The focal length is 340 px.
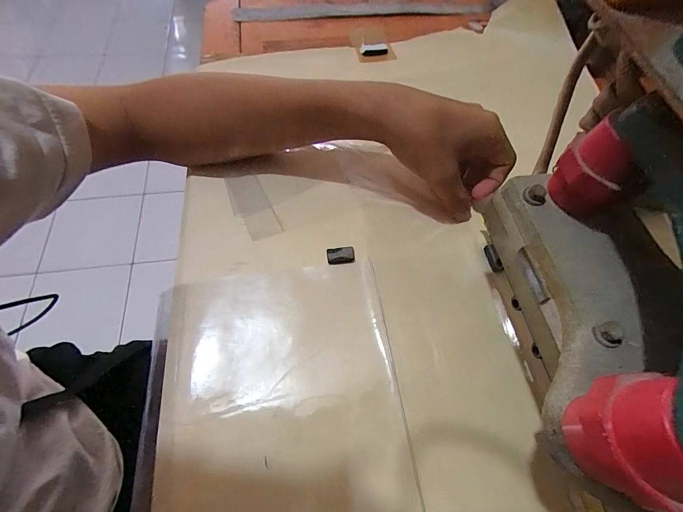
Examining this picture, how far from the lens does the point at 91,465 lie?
37.2 centimetres

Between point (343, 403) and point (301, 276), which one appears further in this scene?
point (301, 276)

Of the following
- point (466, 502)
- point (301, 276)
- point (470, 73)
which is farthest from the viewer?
point (470, 73)

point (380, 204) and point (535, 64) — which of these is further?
point (535, 64)

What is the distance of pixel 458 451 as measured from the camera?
8.52 inches

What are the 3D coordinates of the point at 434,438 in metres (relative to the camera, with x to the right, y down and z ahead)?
(0.060, 0.118, 0.219)

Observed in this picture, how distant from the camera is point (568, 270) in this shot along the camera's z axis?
6.40 inches

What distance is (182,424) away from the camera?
219 mm

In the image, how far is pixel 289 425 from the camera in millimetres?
222

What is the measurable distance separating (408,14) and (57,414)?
26.69 inches

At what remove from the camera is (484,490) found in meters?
0.206

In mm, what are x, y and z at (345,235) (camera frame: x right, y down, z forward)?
(3, -17, 286)

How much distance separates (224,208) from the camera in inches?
12.01

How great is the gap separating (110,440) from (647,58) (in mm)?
560

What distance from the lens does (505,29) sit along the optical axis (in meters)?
0.415

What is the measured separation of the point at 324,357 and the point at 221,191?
0.589 ft

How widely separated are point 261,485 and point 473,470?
132 millimetres

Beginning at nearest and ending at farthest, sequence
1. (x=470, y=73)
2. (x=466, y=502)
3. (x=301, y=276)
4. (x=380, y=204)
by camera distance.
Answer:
1. (x=466, y=502)
2. (x=301, y=276)
3. (x=380, y=204)
4. (x=470, y=73)

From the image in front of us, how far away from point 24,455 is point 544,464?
466 mm

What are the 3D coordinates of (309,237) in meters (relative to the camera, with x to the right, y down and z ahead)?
(-0.027, -0.016, 0.286)

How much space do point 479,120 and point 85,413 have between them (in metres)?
0.516

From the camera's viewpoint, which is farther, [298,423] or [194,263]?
[194,263]

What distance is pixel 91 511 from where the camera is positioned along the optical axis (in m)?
0.357
